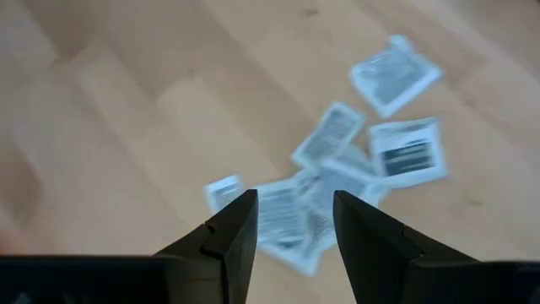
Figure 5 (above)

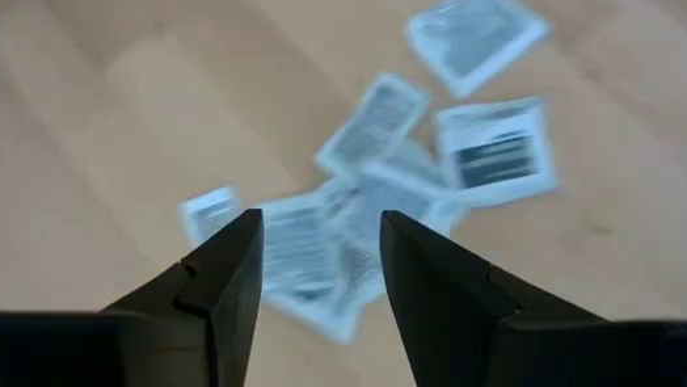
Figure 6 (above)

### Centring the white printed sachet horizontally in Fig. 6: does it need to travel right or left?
Left

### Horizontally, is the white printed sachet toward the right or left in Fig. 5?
Right

